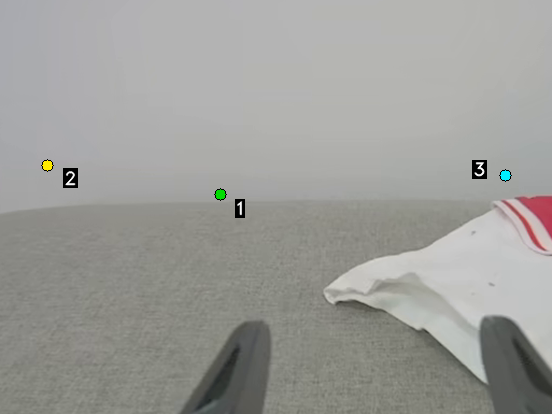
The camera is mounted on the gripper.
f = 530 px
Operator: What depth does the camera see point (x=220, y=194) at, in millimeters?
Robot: about 546 millimetres
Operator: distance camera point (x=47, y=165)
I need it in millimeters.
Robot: about 562 millimetres
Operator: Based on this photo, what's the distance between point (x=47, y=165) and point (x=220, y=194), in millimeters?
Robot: about 165 millimetres
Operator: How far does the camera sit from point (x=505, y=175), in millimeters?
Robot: about 486 millimetres
